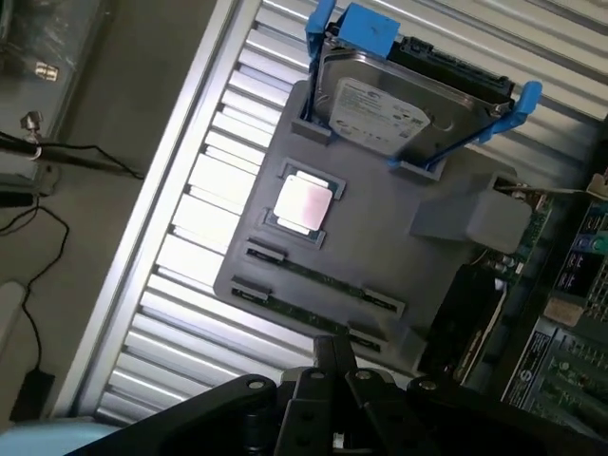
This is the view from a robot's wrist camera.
how far away is the grey holder at x=380, y=237 from the camera in this shot
Answer:
33.4 cm
How much further from the camera does the spot at x=193, y=180 appear to be than the blue bracket at x=370, y=30?
Answer:
16.3 cm
How far does the camera sit from the square silver processor at x=304, y=202?
Answer:
31.9 cm
Give me the depth of the spot at x=433, y=241.
Answer:
33.3 cm
From the camera's point of view, is the spot at x=104, y=275 or the spot at x=582, y=240 farther away?
Answer:
the spot at x=104, y=275
How much distance separates the camera from the spot at x=387, y=273?
Answer:
33.4 cm
Can you measure the blue bracket at x=370, y=30 to the square silver processor at x=304, y=202?
Answer:
16.2 cm
